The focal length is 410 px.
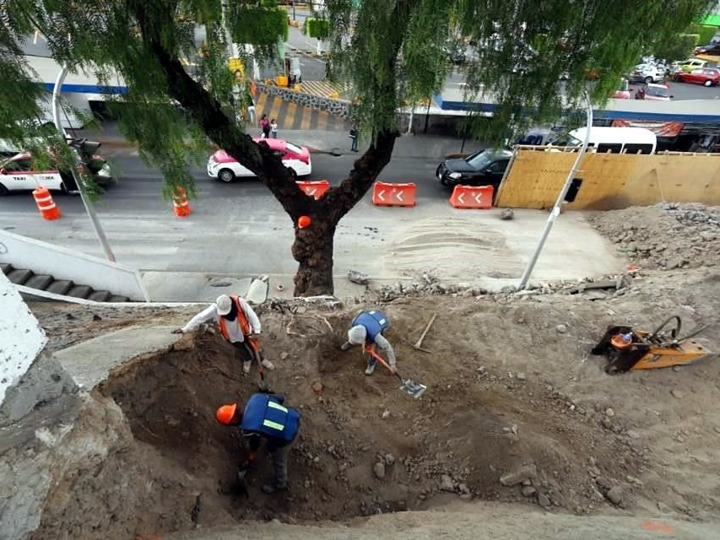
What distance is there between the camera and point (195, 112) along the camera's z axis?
21.1ft

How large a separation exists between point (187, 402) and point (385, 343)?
2.86m

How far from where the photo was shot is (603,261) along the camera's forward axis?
12.5 m

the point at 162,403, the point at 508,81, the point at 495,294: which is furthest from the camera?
the point at 495,294

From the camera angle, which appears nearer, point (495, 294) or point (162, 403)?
point (162, 403)

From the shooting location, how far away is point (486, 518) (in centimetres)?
443

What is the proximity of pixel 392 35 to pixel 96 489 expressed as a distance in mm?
5624

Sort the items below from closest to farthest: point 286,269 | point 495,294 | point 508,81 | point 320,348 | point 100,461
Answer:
point 100,461, point 508,81, point 320,348, point 495,294, point 286,269

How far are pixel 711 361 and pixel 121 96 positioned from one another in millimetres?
10247

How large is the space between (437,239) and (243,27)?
9.06 metres

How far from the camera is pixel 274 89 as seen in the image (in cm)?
2249

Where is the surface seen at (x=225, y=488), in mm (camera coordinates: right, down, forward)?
(-1538, 2506, 4712)

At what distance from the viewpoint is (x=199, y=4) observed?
198 inches

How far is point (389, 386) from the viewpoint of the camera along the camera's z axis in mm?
6448

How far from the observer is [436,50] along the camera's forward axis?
192 inches

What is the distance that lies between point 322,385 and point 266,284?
13.5 feet

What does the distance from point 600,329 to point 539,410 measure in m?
2.41

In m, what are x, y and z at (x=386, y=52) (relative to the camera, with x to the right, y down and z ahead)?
(0.33, -2.74, 5.23)

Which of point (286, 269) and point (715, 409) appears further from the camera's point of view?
point (286, 269)

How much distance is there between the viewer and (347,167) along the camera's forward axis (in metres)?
17.7

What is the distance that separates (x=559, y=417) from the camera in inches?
243

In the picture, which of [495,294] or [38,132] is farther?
[495,294]

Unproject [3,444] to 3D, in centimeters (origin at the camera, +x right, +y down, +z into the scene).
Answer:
(-250, 123, 286)
